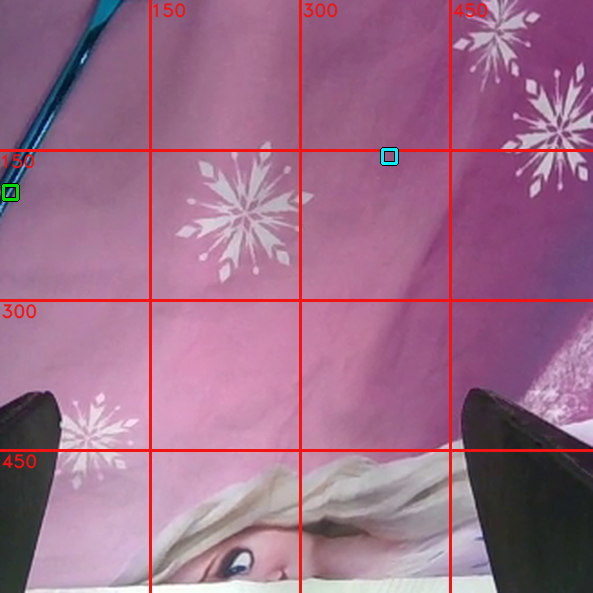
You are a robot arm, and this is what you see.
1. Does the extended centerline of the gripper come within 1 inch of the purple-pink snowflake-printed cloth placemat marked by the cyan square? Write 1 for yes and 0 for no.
0
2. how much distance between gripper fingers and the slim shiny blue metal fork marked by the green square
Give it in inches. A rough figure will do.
4 inches
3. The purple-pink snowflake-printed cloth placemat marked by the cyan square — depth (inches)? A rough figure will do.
9 inches
